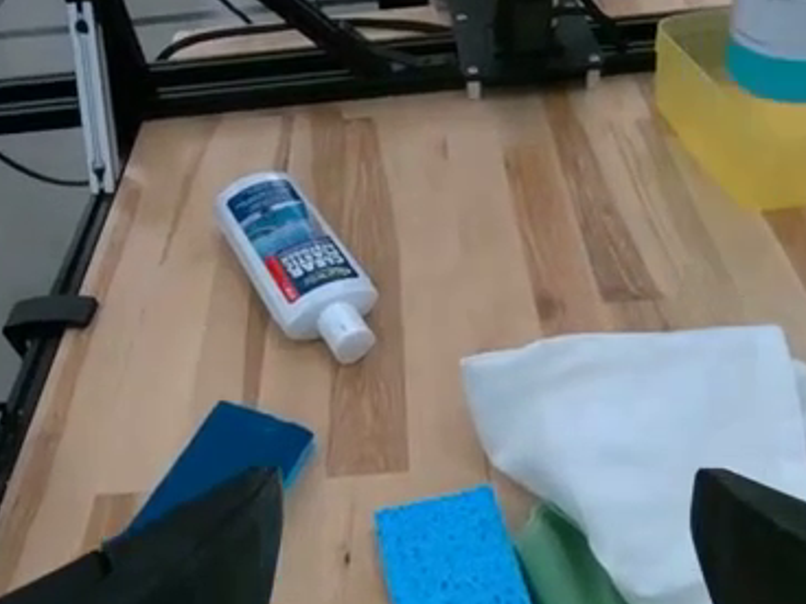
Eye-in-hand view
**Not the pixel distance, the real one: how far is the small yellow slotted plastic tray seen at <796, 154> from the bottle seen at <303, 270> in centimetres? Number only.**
34.7

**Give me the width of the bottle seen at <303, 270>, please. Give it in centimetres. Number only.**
6.3

